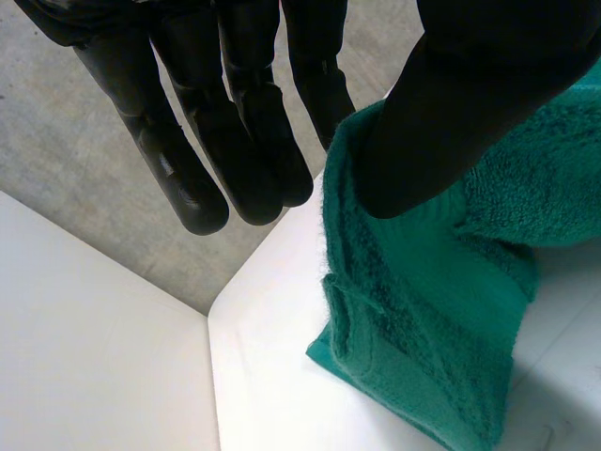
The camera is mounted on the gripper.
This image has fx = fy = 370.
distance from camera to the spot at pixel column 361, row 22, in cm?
66.6 centimeters

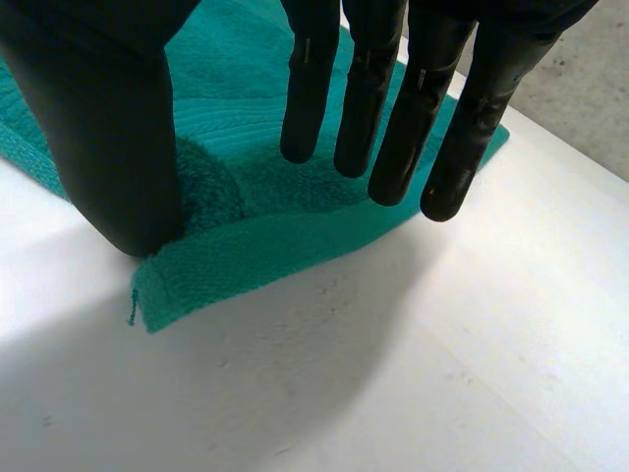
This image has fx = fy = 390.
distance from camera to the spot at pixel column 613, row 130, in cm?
51.0 centimeters

